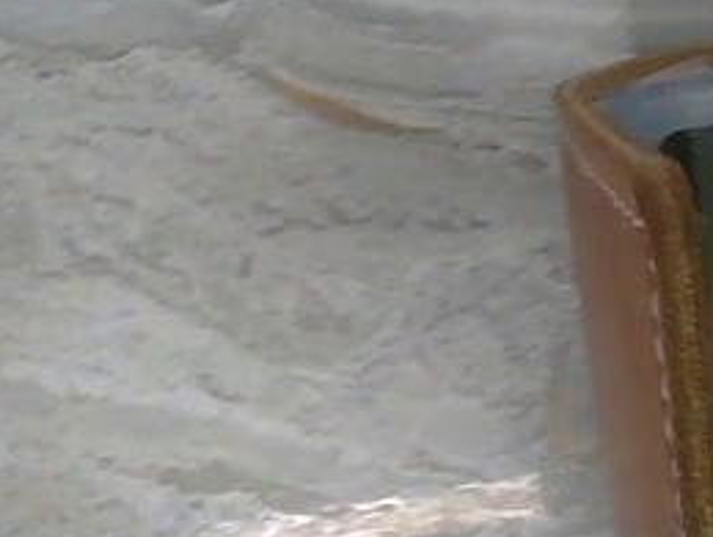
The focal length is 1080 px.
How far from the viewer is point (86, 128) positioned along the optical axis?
0.489 feet

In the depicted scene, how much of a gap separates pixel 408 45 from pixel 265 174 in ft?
0.09

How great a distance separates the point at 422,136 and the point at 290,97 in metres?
0.02

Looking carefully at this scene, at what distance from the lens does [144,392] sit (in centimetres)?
15.7

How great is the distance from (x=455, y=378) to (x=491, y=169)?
31 mm

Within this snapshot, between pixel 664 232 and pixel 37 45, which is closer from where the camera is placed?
pixel 664 232

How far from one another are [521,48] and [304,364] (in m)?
0.05

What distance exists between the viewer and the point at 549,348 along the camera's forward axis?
0.15 m

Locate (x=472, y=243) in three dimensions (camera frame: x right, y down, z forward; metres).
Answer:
(0.016, -0.003, 0.151)

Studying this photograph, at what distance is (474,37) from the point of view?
144 mm

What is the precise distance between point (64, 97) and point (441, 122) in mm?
50

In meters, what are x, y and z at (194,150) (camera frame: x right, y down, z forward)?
(-0.021, -0.016, 0.149)

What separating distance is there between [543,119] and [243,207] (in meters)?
0.04

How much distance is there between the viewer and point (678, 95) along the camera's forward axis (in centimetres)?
13.3

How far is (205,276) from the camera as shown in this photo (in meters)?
0.15

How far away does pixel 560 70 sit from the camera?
0.475ft

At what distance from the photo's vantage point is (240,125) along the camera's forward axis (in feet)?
0.49

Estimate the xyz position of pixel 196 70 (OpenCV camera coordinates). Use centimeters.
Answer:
(-2.0, -2.6, 14.7)

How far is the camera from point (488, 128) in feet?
0.48
